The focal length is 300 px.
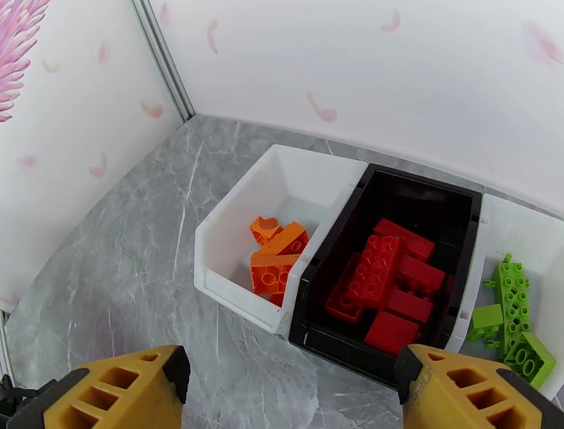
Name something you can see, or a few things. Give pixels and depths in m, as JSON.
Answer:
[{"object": "black bin", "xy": [424, 185], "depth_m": 0.255}]

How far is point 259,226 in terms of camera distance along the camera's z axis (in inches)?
12.83

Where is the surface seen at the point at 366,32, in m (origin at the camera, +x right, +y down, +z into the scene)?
(0.102, -0.240, 0.318)

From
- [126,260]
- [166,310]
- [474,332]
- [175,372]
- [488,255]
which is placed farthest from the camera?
[126,260]

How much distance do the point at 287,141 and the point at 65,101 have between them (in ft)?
1.63

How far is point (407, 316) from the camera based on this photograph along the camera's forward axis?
22.3 centimetres

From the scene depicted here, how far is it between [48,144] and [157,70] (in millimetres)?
322

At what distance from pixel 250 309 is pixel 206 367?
0.09 m

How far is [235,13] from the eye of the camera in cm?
40.8

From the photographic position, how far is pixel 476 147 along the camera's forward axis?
331 millimetres

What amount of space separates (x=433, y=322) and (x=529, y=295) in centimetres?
13.6

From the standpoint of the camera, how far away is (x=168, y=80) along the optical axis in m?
0.63

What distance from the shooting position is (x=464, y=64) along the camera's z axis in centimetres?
26.7

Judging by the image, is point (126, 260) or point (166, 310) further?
point (126, 260)

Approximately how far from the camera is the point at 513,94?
245 mm

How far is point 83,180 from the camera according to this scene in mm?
552

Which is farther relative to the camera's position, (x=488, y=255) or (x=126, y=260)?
(x=126, y=260)

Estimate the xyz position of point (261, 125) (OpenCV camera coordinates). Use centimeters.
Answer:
(-5.6, -18.3, 57.7)
